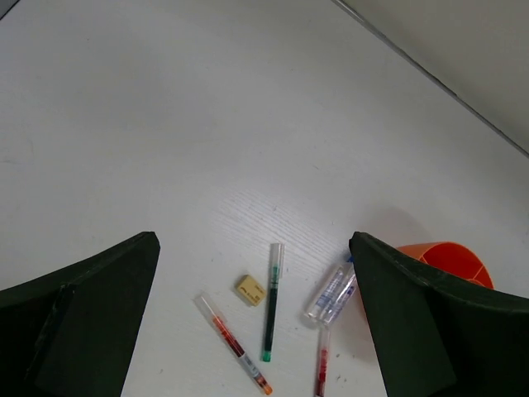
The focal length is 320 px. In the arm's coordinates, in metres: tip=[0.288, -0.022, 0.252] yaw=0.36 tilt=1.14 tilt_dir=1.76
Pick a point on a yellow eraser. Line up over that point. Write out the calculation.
Yellow eraser: pixel (249, 287)
Spot straight below the gripper: (186, 260)
Offset right in the picture ≈ 0.071 m
Offset up in the picture ≈ -0.030 m
Picture right, in the arm's axes = (cos(yaw), sin(yaw)) = (cos(0.36), sin(0.36)) = (0.936, 0.352)
Picture up, in the arm's axes = (-sin(yaw), cos(yaw)) = (-0.352, 0.936)
Move = offset right × picture right + offset up × picture up = 0.071 × (0.936, 0.352) + (-0.030) × (-0.352, 0.936) = (0.077, -0.003) m
Target = tip + move = (0.288, -0.022) + (0.077, -0.003) = (0.365, -0.025) m
Length of the move = √(0.077² + (-0.003)²) = 0.077 m
Already lined up (within 0.02 m)? 0.077 ≥ 0.02, so no
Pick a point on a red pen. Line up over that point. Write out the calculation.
Red pen: pixel (324, 331)
Spot straight below the gripper: (186, 260)
Offset right in the picture ≈ 0.178 m
Offset up in the picture ≈ -0.087 m
Picture right, in the arm's axes = (cos(yaw), sin(yaw)) = (cos(0.36), sin(0.36)) = (0.936, 0.352)
Picture up, in the arm's axes = (-sin(yaw), cos(yaw)) = (-0.352, 0.936)
Move = offset right × picture right + offset up × picture up = 0.178 × (0.936, 0.352) + (-0.087) × (-0.352, 0.936) = (0.197, -0.019) m
Target = tip + move = (0.288, -0.022) + (0.197, -0.019) = (0.485, -0.041) m
Length of the move = √(0.197² + (-0.019)²) = 0.198 m
Already lined up (within 0.02 m)? 0.198 ≥ 0.02, so no
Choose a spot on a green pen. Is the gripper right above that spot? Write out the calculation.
Green pen: pixel (278, 248)
Spot straight below the gripper: (186, 260)
Offset right in the picture ≈ 0.112 m
Offset up in the picture ≈ 0.017 m
Picture right, in the arm's axes = (cos(yaw), sin(yaw)) = (cos(0.36), sin(0.36)) = (0.936, 0.352)
Picture up, in the arm's axes = (-sin(yaw), cos(yaw)) = (-0.352, 0.936)
Move = offset right × picture right + offset up × picture up = 0.112 × (0.936, 0.352) + 0.017 × (-0.352, 0.936) = (0.099, 0.055) m
Target = tip + move = (0.288, -0.022) + (0.099, 0.055) = (0.387, 0.033) m
Length of the move = √(0.099² + 0.055²) = 0.113 m
Lined up (within 0.02 m)? 0.113 ≥ 0.02, so no
